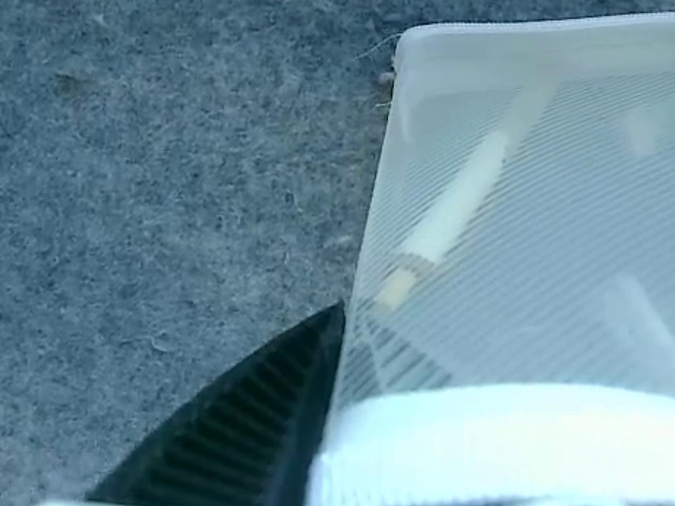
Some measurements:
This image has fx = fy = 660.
Tell me the distance between the camera and the spot at [297, 256].
A. 5.3 inches
B. 2.7 inches
C. 10.6 inches

C

Tell me the distance between the camera and the spot at [355, 144].
A. 10.3 inches
B. 21.2 inches

A

Tell me the distance between the camera and the spot at [643, 3].
A. 15.3 inches
B. 3.7 inches
C. 5.9 inches
D. 9.5 inches

D

Tell me the distance between the camera and the spot at [347, 250].
A. 10.5 inches
B. 17.0 inches

A

Tell me the distance between the camera and the spot at [514, 72].
A. 9.4 inches
B. 16.0 inches

A

